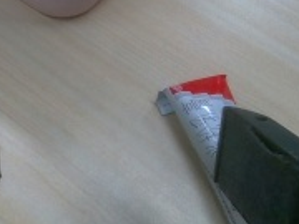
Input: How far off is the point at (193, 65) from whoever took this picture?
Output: Around 177 mm.
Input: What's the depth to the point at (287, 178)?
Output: That's 77 mm.
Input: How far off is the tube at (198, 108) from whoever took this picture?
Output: 149 mm or so.
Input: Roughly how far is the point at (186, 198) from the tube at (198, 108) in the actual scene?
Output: Roughly 35 mm.
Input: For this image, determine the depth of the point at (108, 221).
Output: Estimated at 136 mm.
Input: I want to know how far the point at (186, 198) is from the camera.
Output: About 147 mm from the camera.
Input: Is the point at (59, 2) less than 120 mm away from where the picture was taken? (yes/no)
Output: No
